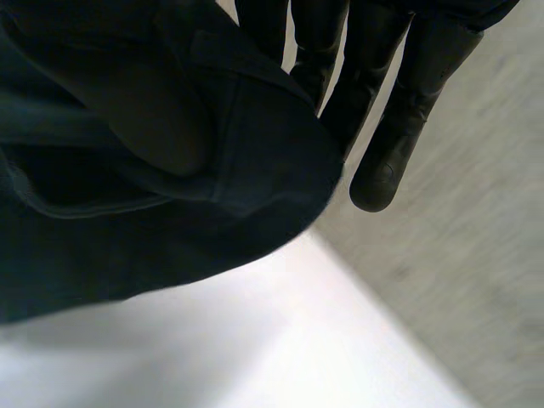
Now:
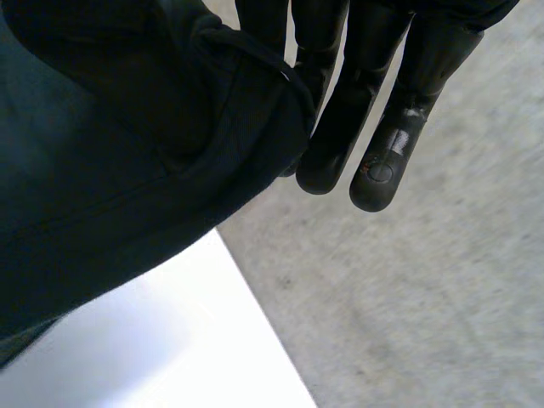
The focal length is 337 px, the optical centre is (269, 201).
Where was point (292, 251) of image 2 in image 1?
[403, 236]
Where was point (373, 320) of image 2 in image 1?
[517, 293]
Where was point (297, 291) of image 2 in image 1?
[417, 277]
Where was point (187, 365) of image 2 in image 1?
[343, 367]
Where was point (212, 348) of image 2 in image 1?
[356, 348]
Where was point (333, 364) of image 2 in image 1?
[478, 350]
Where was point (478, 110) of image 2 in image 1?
out of view
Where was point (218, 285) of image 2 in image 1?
[336, 284]
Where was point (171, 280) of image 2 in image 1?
[297, 284]
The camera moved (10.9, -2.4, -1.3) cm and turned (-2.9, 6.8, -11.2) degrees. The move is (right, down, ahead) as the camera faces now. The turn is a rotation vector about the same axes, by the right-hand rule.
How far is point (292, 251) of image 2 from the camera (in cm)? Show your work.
In image 1: (403, 236)
Lens distortion: small
Corrected for the turn = (403, 236) rotated by (2.9, -6.8, 11.2) degrees = (351, 238)
Parallax in x = 351 - 292 = 59 px
Pixels from centre = 351 - 269 = 82 px
Depth = (focal length * move right - pixels from centre * move ahead) / parallax = (337 * 10.9 - 82 * (-1.3)) / 59 = (3673.3 - (-106.6)) / 59 = 3779.9 / 59 = 64.1 cm
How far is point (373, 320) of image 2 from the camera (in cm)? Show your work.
In image 1: (517, 293)
Lens distortion: small
Corrected for the turn = (517, 293) rotated by (2.9, -6.8, 11.2) degrees = (439, 308)
Parallax in x = 439 - 373 = 66 px
Pixels from centre = 439 - 269 = 170 px
Depth = (focal length * move right - pixels from centre * move ahead) / parallax = (337 * 10.9 - 170 * (-1.3)) / 66 = (3673.3 - (-221)) / 66 = 3894.3 / 66 = 59.0 cm
